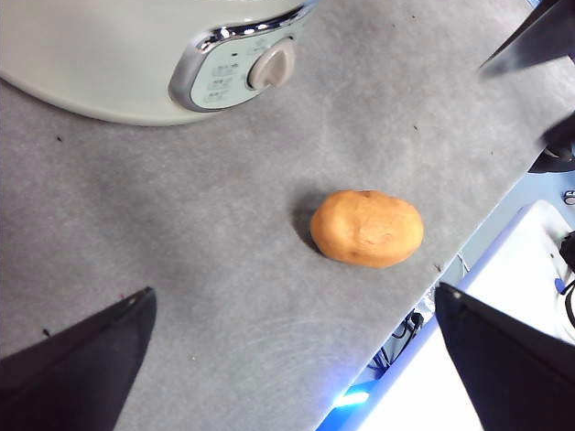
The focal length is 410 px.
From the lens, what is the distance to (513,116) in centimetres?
57.9

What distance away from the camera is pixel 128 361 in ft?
0.33

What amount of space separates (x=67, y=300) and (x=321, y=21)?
0.38 m

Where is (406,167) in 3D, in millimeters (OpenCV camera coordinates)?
(126, -51, 436)

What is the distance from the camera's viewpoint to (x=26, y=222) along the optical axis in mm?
254

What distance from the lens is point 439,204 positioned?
0.44 meters

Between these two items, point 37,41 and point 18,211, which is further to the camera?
point 18,211

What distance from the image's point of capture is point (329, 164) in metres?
0.39

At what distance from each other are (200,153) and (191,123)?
0.087 ft

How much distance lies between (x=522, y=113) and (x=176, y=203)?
0.53 meters

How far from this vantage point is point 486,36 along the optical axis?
630mm

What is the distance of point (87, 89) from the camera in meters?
0.25

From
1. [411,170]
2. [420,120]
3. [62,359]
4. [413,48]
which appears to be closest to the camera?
[62,359]

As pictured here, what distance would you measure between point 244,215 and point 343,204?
77mm

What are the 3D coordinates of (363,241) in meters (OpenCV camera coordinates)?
(0.058, 0.020, 0.317)

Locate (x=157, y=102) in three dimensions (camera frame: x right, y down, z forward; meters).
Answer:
(-0.082, -0.071, 0.265)

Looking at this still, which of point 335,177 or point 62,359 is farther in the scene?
point 335,177

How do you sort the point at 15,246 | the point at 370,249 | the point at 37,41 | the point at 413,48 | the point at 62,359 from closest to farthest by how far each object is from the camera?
the point at 62,359 < the point at 37,41 < the point at 15,246 < the point at 370,249 < the point at 413,48

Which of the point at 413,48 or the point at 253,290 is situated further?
the point at 413,48

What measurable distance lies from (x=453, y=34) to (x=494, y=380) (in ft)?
1.98

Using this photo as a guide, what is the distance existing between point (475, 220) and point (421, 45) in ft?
0.79

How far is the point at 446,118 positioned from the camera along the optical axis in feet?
1.65

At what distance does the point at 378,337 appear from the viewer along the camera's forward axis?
0.34 metres
